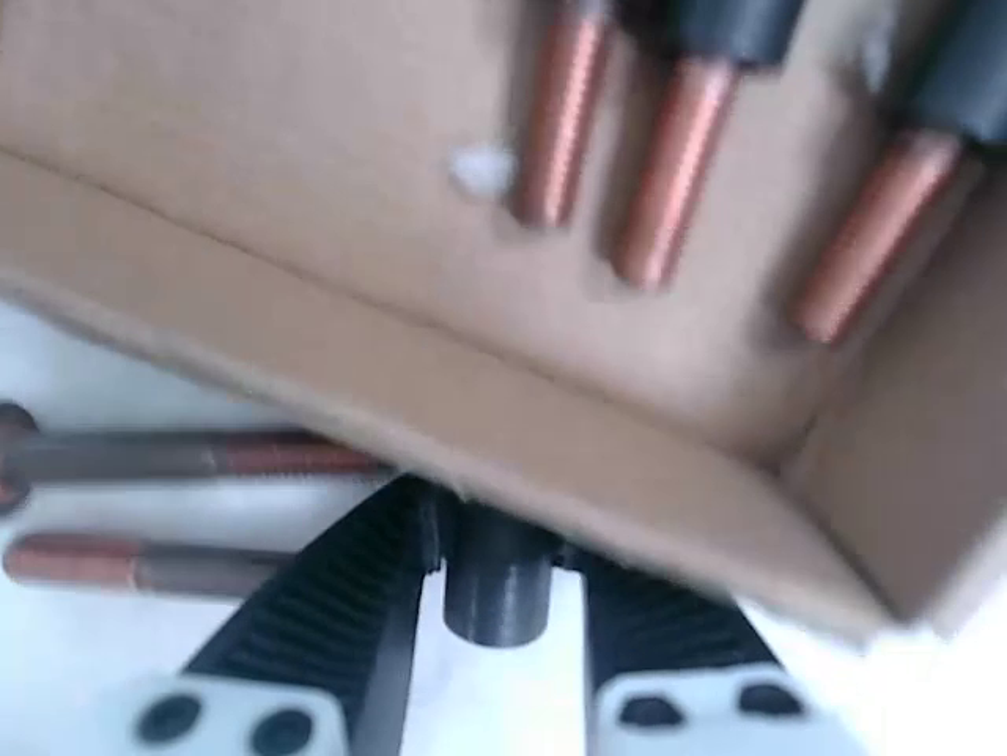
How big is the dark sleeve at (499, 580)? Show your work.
Real size: about 2.2 cm
Opposite edges: (487, 645), (511, 519)
Size in pixels = sqrt((511 - 487)^2 + (645 - 519)^2) = 128 px
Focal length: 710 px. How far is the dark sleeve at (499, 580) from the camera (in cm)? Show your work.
Depth = focal length * real size / size in pixels = 710 * 2.2 / 128 = 12.2 cm
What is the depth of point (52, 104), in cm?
10.8
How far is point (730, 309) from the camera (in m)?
0.113
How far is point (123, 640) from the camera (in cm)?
14.6
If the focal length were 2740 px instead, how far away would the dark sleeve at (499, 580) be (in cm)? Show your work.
Depth = focal length * real size / size in pixels = 2740 * 2.2 / 128 = 47.1 cm
